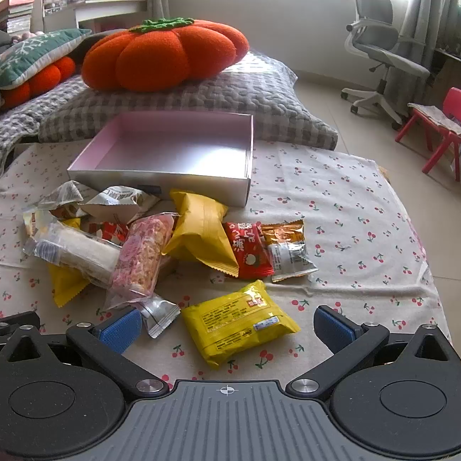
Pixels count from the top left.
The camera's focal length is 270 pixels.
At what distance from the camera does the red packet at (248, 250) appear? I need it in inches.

10.3 in

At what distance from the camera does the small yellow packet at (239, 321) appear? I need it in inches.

8.4 in

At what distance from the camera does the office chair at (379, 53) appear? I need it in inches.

43.3 in

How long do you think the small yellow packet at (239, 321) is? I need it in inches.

3.2 in

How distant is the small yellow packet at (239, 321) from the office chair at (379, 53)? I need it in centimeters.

177.5 cm

